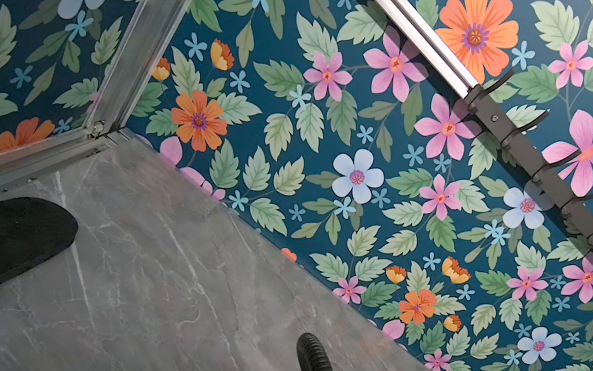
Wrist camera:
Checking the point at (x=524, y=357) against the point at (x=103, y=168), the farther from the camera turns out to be the point at (x=524, y=357).
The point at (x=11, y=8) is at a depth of 46 cm.
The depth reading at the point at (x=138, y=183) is 60 cm.
